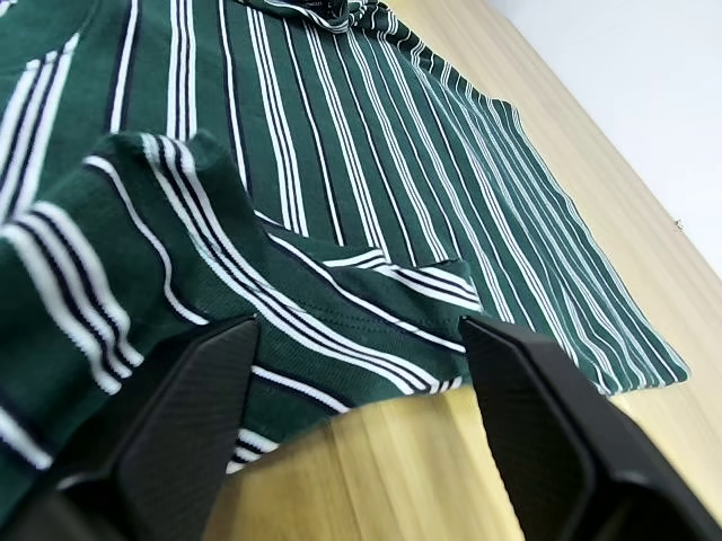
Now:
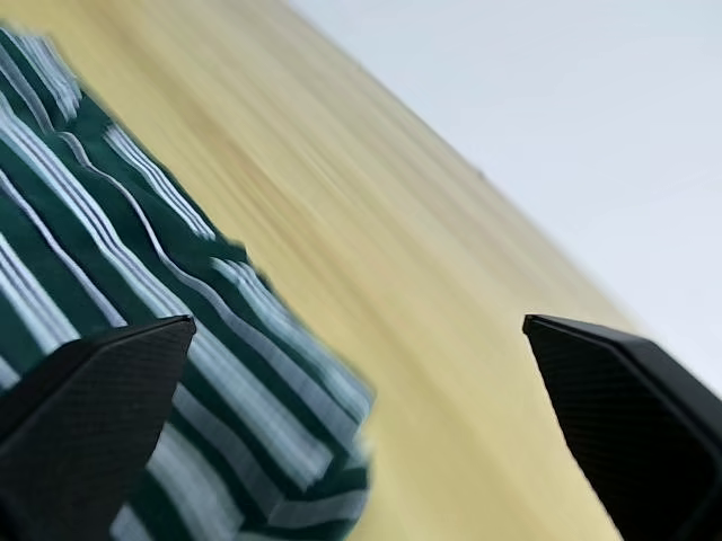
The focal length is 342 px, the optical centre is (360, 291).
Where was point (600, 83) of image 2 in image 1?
out of view
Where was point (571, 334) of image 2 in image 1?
on the gripper
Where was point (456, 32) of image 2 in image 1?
[708, 59]
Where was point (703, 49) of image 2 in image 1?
out of view
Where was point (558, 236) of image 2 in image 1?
out of view
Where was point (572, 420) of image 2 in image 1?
on the gripper
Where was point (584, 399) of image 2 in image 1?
on the gripper
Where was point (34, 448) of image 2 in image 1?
on the gripper
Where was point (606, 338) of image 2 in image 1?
on the gripper
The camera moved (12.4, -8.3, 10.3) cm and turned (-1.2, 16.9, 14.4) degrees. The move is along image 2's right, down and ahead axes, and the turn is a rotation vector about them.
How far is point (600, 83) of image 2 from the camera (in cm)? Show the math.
Same point in image 1: out of view, so can't triangulate
Estimated depth: about 45.9 cm
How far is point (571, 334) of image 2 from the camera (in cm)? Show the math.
Same point in image 1: it moves with the camera, so can't triangulate
Estimated depth: about 7.5 cm
